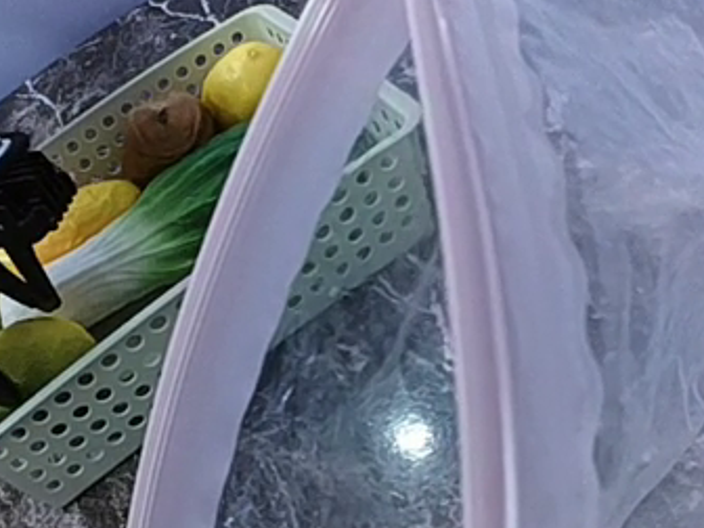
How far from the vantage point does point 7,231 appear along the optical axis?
265 mm

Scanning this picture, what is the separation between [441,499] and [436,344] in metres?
0.083

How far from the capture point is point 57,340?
363 millimetres

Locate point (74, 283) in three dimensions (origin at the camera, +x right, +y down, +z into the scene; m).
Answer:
(-0.162, 0.009, 0.400)

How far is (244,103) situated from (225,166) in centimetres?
5.8

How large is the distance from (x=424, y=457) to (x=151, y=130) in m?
0.254

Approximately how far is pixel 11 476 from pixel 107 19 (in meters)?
0.609

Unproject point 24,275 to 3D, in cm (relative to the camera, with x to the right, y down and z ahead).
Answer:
(-16.8, 0.2, 34.4)

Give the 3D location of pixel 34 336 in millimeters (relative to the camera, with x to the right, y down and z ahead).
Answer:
(-171, 35, 360)

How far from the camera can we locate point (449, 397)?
13.29 inches

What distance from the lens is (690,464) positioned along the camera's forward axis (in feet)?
0.909

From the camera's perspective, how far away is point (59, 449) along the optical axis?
0.336m

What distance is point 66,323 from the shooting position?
37.5cm

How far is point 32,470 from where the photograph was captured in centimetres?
33.2

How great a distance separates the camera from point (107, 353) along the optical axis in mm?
317

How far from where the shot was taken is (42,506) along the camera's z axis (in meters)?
0.372

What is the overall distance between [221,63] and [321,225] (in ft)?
0.524

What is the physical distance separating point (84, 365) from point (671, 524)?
26.9 centimetres
